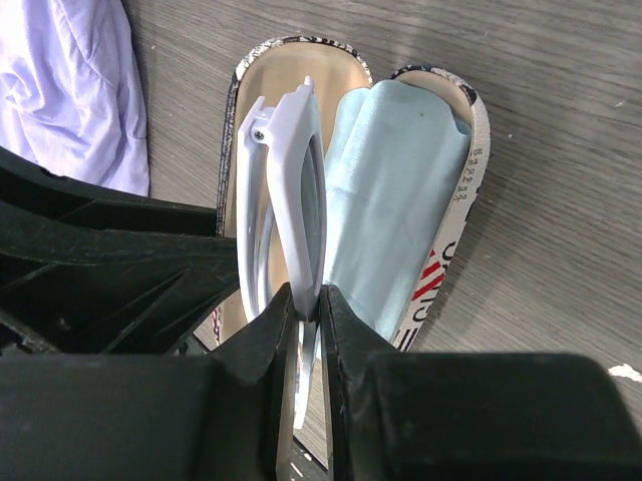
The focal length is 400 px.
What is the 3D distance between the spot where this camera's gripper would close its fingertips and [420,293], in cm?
4.3

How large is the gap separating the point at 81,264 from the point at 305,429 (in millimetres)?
219

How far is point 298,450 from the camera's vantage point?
29.6 cm

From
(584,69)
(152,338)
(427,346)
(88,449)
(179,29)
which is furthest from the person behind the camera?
(179,29)

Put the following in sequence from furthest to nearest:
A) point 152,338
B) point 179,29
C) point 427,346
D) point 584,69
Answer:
point 179,29 > point 427,346 > point 152,338 > point 584,69

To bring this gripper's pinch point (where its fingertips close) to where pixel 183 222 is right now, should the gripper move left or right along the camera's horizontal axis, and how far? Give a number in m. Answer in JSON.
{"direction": "left", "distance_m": 0.055}

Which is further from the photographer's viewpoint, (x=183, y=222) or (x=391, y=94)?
(x=183, y=222)

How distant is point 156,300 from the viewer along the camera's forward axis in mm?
149

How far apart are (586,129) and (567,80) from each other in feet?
0.06

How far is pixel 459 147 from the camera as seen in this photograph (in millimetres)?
132

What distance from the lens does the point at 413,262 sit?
152 millimetres

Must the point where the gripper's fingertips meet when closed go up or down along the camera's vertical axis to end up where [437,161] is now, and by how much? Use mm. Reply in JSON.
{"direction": "up", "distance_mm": 47}

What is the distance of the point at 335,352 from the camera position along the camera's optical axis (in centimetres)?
8.2

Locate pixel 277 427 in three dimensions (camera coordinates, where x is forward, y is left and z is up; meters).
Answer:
(0.063, 0.006, -0.029)

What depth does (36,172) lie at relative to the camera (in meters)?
0.14

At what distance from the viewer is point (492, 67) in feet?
0.47

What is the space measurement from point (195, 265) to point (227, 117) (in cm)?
5.7

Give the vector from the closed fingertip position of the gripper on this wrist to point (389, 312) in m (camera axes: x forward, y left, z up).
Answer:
(0.013, -0.033, -0.010)

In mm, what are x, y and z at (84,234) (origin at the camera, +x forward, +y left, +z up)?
(123, 73, 3)

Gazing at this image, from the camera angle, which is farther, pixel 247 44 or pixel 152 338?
pixel 247 44

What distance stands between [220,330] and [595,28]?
0.19 m

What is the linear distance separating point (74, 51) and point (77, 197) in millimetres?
162

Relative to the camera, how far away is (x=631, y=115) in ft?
0.40

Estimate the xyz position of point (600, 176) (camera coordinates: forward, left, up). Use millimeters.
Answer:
(132, -96, 23)

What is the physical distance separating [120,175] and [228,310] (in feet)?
0.64

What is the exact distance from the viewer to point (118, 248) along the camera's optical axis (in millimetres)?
128
